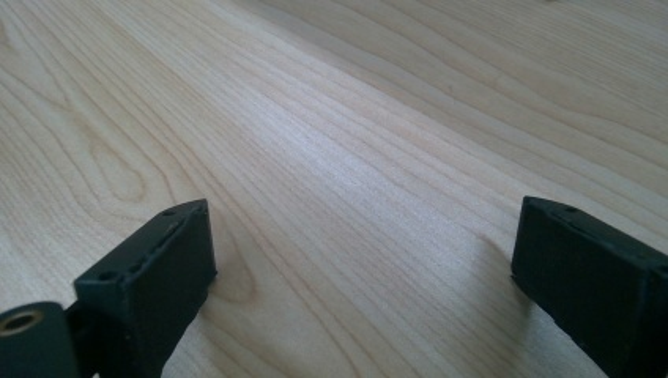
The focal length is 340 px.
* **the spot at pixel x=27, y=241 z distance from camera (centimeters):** 10
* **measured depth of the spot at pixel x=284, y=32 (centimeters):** 15
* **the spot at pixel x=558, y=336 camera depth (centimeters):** 9
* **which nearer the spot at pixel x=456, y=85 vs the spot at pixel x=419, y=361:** spot at pixel x=419, y=361
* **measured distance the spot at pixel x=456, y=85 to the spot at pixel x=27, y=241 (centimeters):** 15
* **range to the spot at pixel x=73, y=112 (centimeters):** 13
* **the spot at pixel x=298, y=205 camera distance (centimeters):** 11
